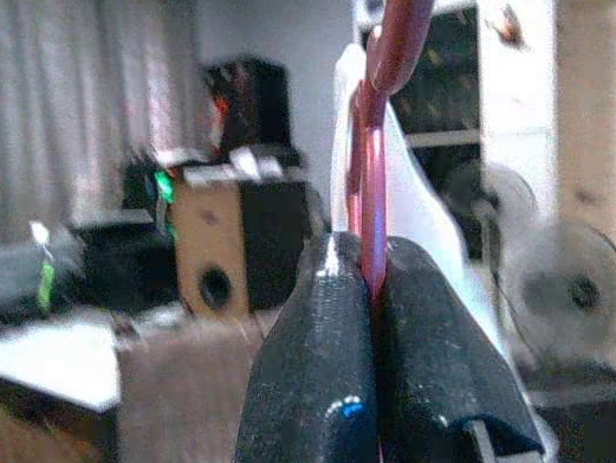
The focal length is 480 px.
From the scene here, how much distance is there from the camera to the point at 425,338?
6.4 centimetres

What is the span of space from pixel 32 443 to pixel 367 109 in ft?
4.158

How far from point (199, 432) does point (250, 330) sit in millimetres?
134

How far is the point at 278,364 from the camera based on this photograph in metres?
0.063

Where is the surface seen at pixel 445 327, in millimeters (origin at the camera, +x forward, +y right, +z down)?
(65, 19, 13)

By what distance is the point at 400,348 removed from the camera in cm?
6.5

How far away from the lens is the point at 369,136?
0.085 meters

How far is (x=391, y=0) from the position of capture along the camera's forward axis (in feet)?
0.219

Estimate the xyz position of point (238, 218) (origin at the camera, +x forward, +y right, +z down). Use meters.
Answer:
(1.095, -0.160, -0.030)

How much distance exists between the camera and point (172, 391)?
0.579 meters

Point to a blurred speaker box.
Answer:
[226,249]

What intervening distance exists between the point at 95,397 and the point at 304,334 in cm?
85.7

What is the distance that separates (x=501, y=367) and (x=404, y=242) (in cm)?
2.9

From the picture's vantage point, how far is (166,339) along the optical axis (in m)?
0.597

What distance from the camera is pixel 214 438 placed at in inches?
23.04
